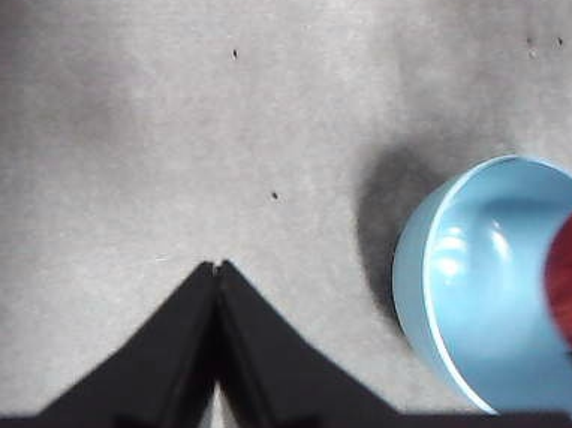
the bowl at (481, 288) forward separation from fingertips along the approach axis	0.206 meters.
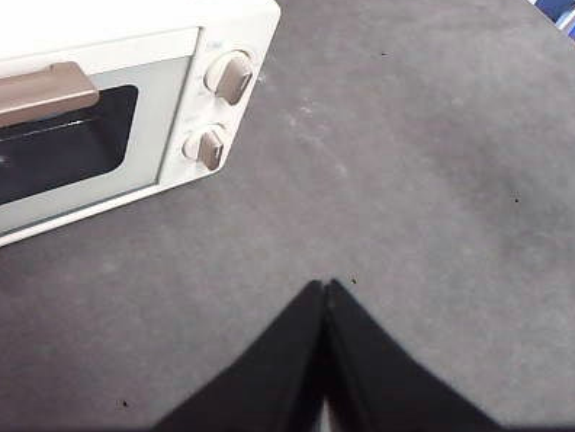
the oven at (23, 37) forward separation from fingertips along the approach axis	0.234 meters.
